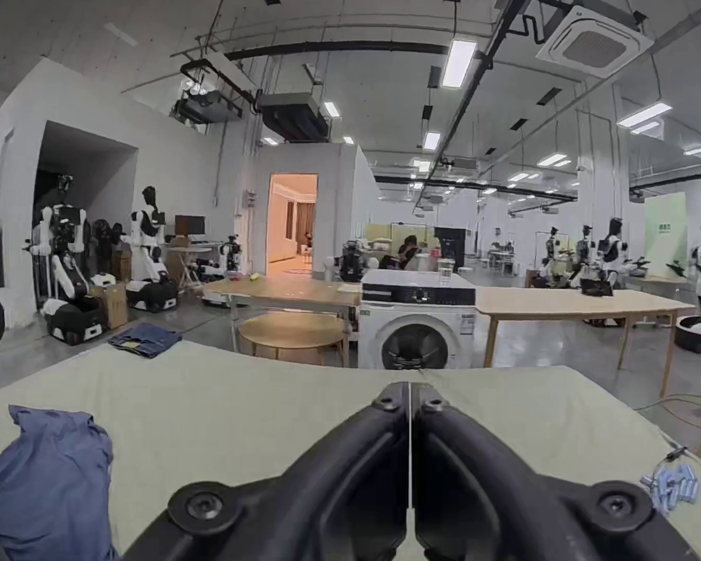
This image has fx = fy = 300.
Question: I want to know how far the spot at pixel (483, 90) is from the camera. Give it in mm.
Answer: The z-distance from the camera to the spot at pixel (483, 90) is 6002 mm.

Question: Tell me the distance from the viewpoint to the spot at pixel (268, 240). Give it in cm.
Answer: Measured from the camera, the spot at pixel (268, 240) is 671.5 cm away.

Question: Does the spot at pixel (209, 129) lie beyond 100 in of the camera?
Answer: Yes.

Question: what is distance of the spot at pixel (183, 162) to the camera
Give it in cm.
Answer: The spot at pixel (183, 162) sits 501.1 cm from the camera.

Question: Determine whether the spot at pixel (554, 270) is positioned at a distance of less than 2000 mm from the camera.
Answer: No.

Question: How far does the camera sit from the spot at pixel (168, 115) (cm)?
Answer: The camera is separated from the spot at pixel (168, 115) by 463.8 cm.

